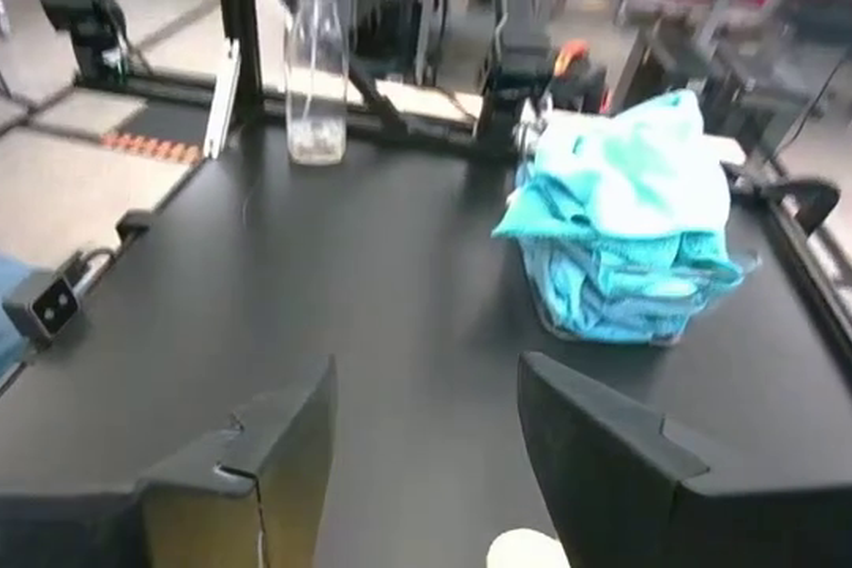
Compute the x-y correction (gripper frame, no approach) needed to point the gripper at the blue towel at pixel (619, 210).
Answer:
It's 19.0 centimetres right and 3.6 centimetres down.
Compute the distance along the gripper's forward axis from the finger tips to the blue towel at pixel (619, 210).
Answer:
About 33.6 centimetres.
